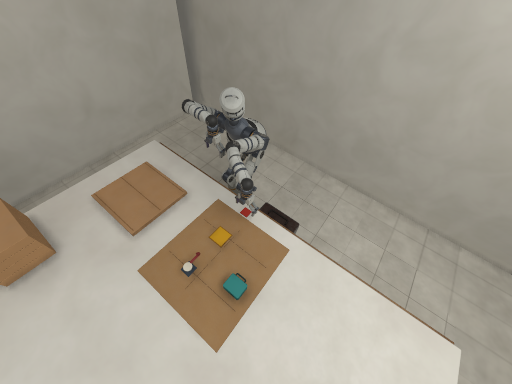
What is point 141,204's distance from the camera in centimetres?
133.5

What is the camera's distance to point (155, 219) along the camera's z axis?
131.0 centimetres

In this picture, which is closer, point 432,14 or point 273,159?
point 432,14

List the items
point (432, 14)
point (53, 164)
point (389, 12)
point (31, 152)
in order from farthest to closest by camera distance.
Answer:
point (53, 164) → point (31, 152) → point (389, 12) → point (432, 14)

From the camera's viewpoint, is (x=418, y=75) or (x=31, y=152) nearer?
(x=418, y=75)

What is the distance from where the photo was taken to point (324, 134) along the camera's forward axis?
7.766ft

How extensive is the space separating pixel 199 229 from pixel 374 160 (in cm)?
185.9

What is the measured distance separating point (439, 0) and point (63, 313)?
8.662ft

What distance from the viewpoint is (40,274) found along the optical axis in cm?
108.2

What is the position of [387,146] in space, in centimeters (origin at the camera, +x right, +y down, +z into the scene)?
(122.8, -42.5, 203.3)

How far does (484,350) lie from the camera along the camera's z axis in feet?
5.454

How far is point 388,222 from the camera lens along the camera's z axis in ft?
7.592

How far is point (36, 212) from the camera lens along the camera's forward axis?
50.55 inches

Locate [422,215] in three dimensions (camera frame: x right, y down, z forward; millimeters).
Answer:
(1713, 242, 2241)

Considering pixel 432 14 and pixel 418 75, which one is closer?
pixel 432 14

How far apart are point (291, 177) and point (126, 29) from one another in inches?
88.28

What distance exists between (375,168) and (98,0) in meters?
2.937

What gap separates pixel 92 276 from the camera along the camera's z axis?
109.3 centimetres

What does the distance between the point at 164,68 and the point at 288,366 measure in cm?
305.8

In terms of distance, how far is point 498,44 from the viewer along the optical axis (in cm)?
128.2

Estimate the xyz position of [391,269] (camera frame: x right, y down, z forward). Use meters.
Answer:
(1.245, 0.712, 2.001)

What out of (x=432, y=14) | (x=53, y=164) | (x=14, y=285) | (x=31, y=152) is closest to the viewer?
(x=14, y=285)

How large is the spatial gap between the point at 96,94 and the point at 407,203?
3364 mm
